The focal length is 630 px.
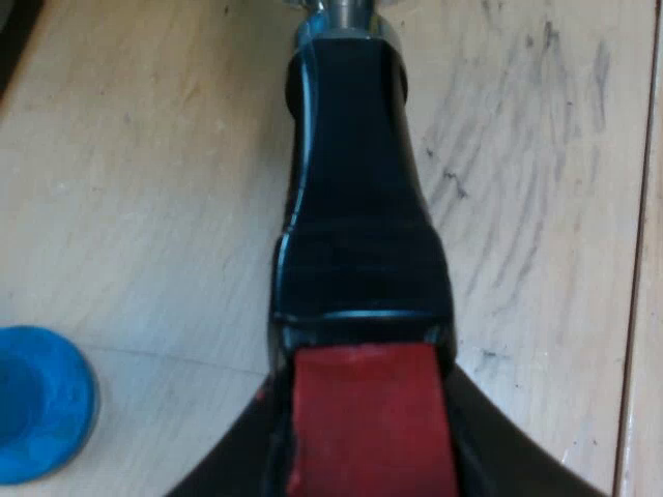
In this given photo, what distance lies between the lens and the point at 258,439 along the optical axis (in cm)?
8.6

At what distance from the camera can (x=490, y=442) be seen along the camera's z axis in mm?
84

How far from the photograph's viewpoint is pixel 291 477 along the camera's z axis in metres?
0.080

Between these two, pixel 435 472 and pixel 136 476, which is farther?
pixel 136 476

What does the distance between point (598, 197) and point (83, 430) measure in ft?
0.642

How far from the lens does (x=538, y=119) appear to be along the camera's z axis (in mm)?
246

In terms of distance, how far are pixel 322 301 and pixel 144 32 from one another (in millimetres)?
210

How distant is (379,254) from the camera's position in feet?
0.326

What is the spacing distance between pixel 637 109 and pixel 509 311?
3.93 inches

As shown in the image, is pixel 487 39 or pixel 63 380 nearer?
pixel 63 380

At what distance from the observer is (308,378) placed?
0.288ft

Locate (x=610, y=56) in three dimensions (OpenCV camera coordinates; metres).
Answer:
(0.109, -0.084, 0.256)

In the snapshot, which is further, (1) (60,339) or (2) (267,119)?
(2) (267,119)

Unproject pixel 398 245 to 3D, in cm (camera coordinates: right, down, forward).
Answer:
(0.9, -0.3, 10.1)

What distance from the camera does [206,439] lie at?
8.11 inches

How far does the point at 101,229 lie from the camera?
23.1 centimetres

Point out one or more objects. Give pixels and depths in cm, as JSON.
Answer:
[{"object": "blue tamper", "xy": [36, 404], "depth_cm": 19.2}, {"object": "wooden table", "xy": [155, 186], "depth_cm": 23.7}, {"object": "holder", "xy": [352, 207], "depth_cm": 10.6}]
